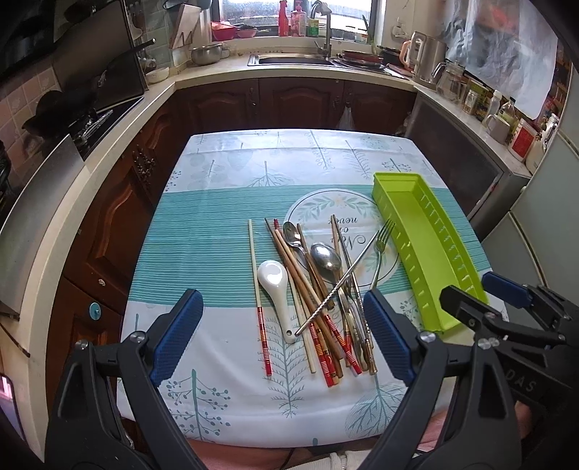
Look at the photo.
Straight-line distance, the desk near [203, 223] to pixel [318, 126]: 80 centimetres.
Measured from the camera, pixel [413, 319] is 26 centimetres away.
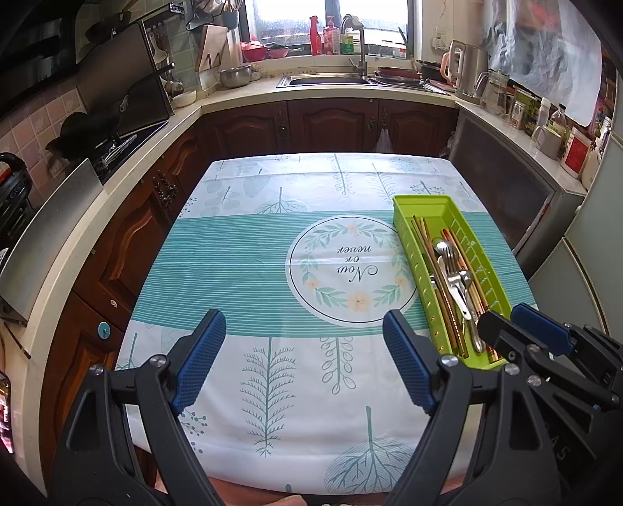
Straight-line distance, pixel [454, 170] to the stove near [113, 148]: 104 centimetres.
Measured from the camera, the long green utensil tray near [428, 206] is 38 centimetres away.
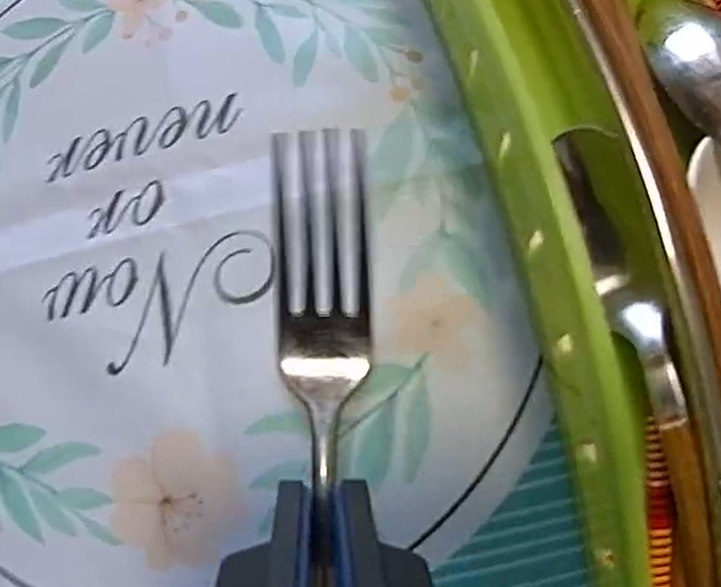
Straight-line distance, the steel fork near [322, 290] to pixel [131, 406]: 5 centimetres.
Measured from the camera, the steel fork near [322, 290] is 13 centimetres away.
